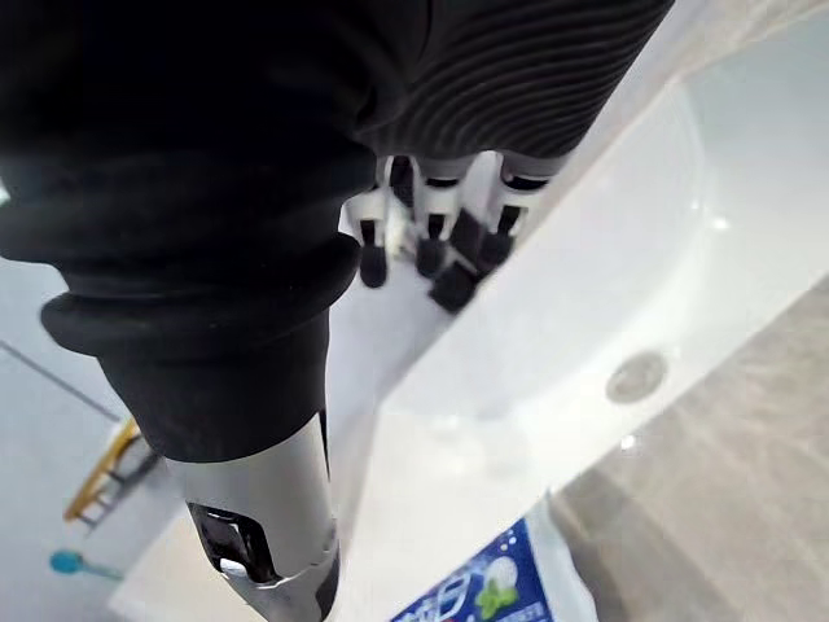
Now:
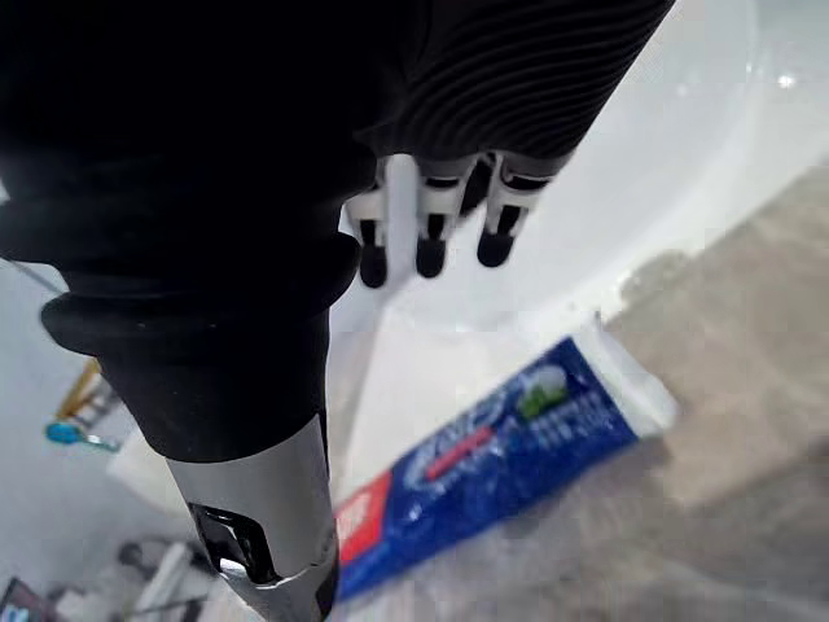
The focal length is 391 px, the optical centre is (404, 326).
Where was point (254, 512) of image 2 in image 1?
on the gripper
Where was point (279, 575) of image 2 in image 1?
on the gripper
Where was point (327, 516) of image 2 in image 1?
on the gripper
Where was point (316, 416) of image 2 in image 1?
on the gripper
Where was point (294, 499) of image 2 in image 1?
on the gripper
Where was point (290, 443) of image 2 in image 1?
on the gripper
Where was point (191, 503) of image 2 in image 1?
on the gripper
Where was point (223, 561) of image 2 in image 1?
on the gripper
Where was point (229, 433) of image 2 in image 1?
on the gripper
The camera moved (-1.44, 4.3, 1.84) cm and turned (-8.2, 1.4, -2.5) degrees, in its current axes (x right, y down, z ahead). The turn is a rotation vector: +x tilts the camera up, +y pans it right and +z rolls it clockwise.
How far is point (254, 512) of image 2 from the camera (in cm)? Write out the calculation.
Same point in image 1: it moves with the camera, so can't triangulate
Estimated depth ~ 7.1 cm
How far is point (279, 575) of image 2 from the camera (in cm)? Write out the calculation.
Same point in image 1: it moves with the camera, so can't triangulate
Estimated depth ~ 7.8 cm
